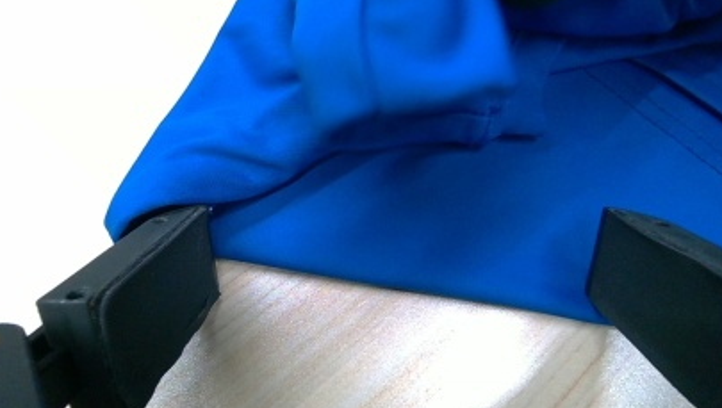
Which is nearer to the camera, would you say: point column 84, row 32 or point column 717, row 34?
Point column 717, row 34.
Point column 350, row 16 is how far from the camera? I need it in cm.
6.4 centimeters.
How far do you reckon point column 500, row 385 is from point column 350, row 16? I need it in cm.
8.3 centimeters.
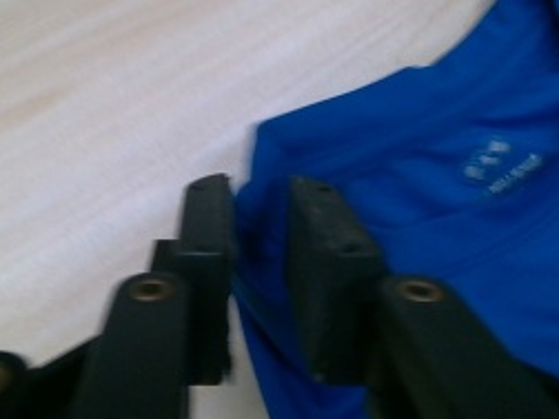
Which is nearer to the camera, would you say: point column 112, row 100 or point column 311, row 302?
Point column 311, row 302.
Point column 112, row 169 is how far from the camera? I need it in cm.
16.3 centimeters.
How far do you reckon point column 112, row 169 is from point column 311, row 302? I need it in cm.
10.4 centimeters.
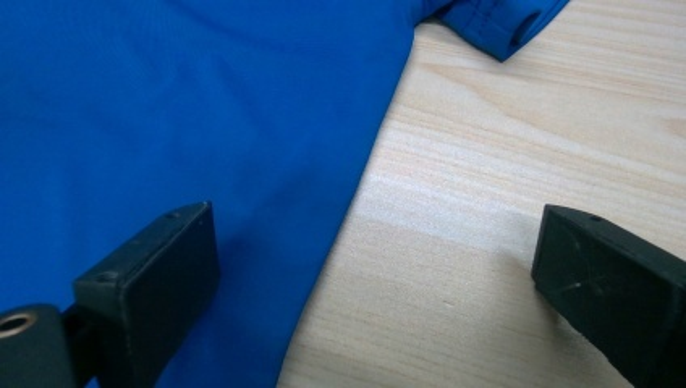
Point column 618, row 118 is how far from the camera? I need it in cm.
12.5 centimeters.
How far do you reckon point column 20, row 301 is from point column 264, row 181? I need it in cm.
6.7 centimeters.
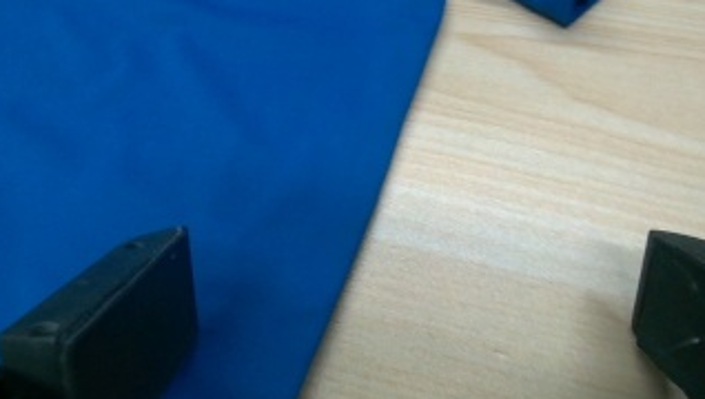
Point column 358, row 3 is how far from the camera? I need it in cm.
14.9 centimeters.
How far do you reckon point column 479, row 21 is from point column 256, row 318? I need it in cm.
10.6 centimeters.
